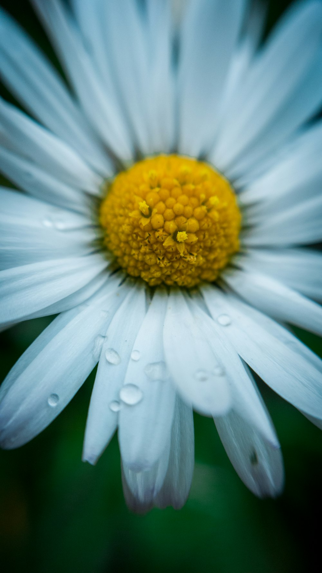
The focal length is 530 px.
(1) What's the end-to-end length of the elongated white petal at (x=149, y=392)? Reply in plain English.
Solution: Best guess, 16 mm.
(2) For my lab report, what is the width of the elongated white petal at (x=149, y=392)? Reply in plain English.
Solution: That'd be about 5 mm.
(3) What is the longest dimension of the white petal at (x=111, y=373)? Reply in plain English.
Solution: 17 mm end to end.
